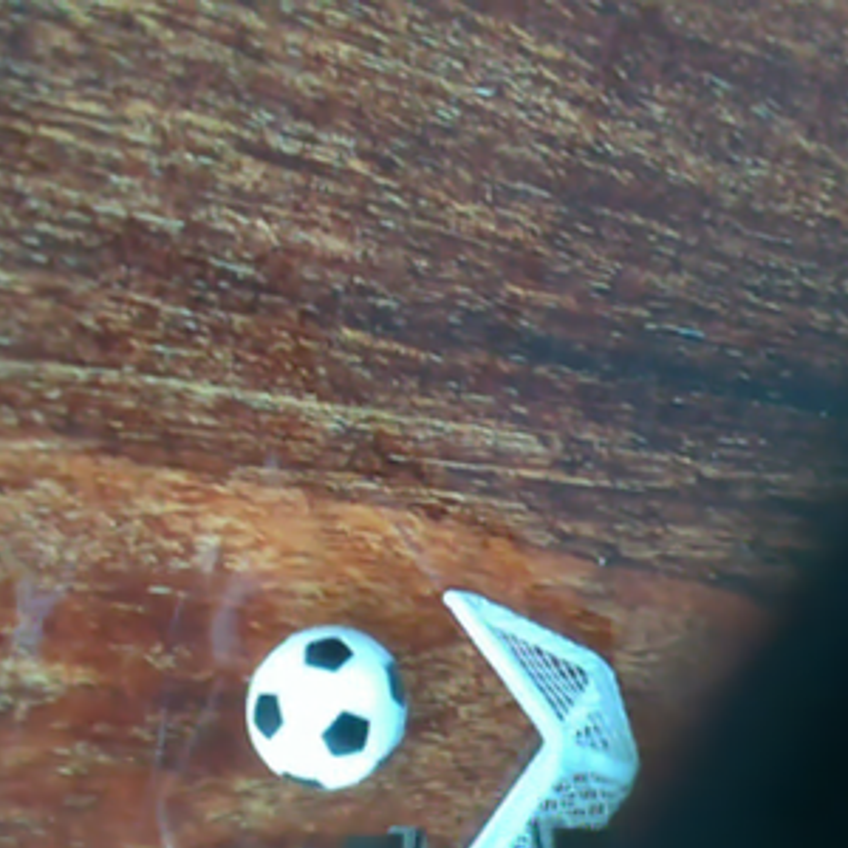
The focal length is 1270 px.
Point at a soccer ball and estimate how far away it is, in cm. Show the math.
Pixel: (329, 696)
Edges: (268, 766), (382, 652)
Size in the image = sqrt((382 - 268)^2 + (766 - 652)^2) = 161 px
Real size: about 3.4 cm
Depth = focal length * real size / size in the image = 1270 * 3.4 / 161 = 26.8 cm
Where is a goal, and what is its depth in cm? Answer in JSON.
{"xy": [572, 787], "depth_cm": 26.5}
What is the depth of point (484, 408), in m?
0.293
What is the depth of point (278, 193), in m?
0.252
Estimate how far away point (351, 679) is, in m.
0.275
